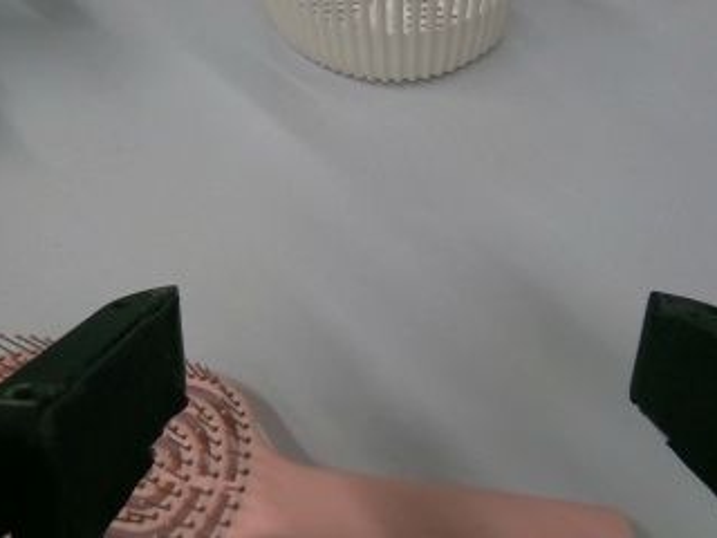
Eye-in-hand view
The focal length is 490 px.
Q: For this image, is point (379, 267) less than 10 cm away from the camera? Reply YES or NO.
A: NO
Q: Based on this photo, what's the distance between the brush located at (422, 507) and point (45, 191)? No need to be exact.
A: 23 cm
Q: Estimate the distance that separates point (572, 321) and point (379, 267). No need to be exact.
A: 8 cm
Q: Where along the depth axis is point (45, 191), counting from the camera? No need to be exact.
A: 24 cm
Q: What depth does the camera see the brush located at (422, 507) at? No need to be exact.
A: 14 cm
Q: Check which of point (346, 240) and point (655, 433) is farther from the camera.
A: point (346, 240)
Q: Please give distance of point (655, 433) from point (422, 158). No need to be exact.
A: 14 cm
